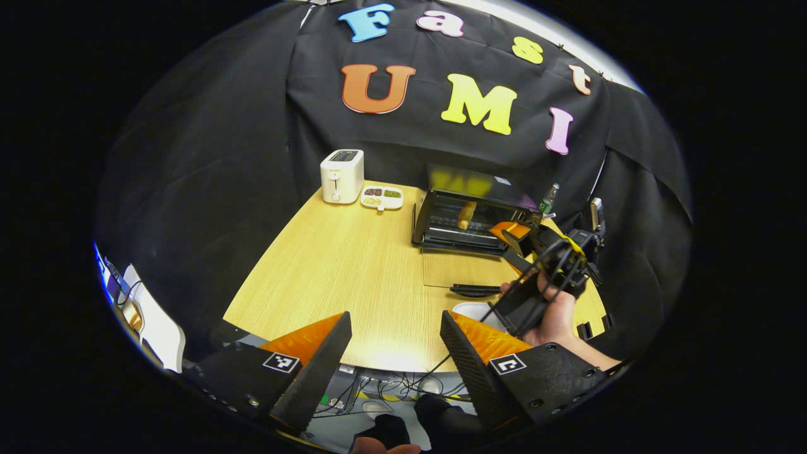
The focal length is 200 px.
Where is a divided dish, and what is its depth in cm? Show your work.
Position in the image: (382, 197)
Edge pixels: (361, 197), (403, 200)
Size in the image = √((403 - 361)² + (200 - 197)²) = 42 px
Actual size ≈ 15.4 cm
Depth = focal length × actual size / size in the image = 200 × 15.4 / 42 = 73.3 cm
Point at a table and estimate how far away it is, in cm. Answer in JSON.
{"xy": [353, 265], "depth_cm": 46.9}
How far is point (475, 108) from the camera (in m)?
0.716
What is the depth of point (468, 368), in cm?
8.2
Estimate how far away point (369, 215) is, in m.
0.642
